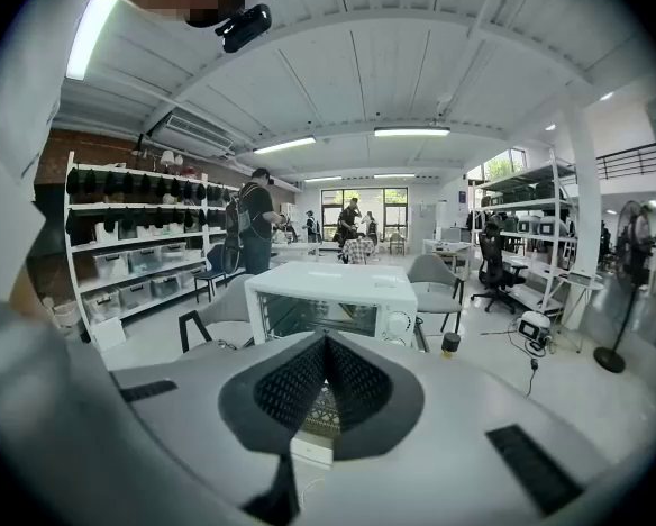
I need to know if point <174, 302> is closer than 140 centimetres to the camera. Return a boolean.
false

Compute the depth of point <216, 262> in camera coordinates. (in cm) Don't use digits.
two hundred forty-seven centimetres

Need depth of point <412, 111> from the camera. (in cm) Don't use digits.
one hundred ninety-two centimetres

What's the depth to point <291, 295> (cm)? Don't use digits.
thirty-nine centimetres

Estimate the distance from the camera to point <196, 190>. (in cm) Don't use digits.
two hundred twenty-two centimetres

